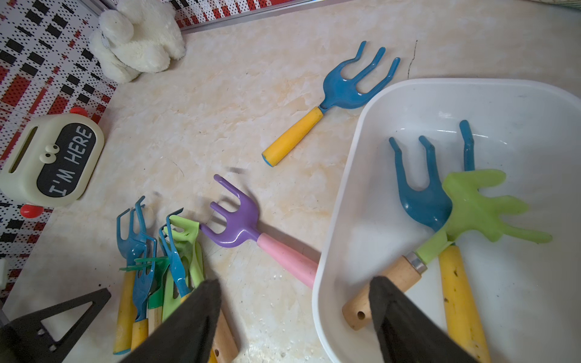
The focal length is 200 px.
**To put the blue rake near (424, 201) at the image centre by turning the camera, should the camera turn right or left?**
right

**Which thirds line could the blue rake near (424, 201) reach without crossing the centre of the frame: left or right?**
right

